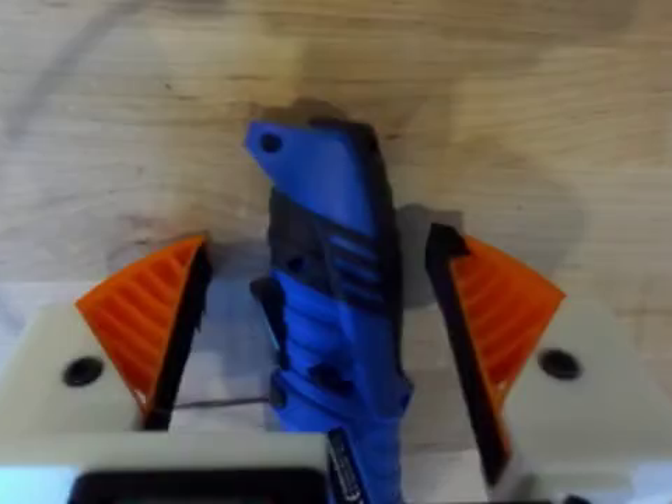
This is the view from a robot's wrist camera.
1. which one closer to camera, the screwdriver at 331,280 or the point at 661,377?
the screwdriver at 331,280
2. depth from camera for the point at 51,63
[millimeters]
approx. 183 mm
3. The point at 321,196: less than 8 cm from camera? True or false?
false
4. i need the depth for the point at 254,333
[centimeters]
approx. 23 cm
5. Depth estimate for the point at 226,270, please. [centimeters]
approx. 22 cm
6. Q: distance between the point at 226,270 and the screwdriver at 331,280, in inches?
approx. 2 in
